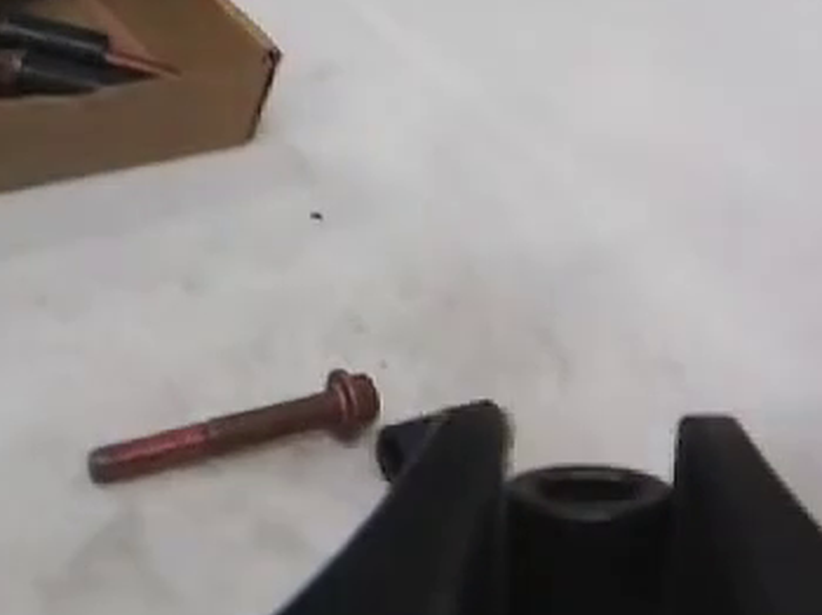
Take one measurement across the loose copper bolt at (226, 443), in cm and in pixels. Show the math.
Physical span ≈ 7.2 cm
Opposite edges: (104, 483), (377, 394)
Apparent span = sqrt((377 - 104)^2 + (483 - 394)^2) = 287 px
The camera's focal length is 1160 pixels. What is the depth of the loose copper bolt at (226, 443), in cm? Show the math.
Depth = focal length * physical span / apparent span = 1160 * 7.2 / 287 = 29.1 cm
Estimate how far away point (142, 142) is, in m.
0.378
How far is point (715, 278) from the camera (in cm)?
45.5
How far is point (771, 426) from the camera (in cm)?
39.2
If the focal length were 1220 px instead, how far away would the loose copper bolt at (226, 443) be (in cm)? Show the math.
Depth = focal length * physical span / apparent span = 1220 * 7.2 / 287 = 30.6 cm
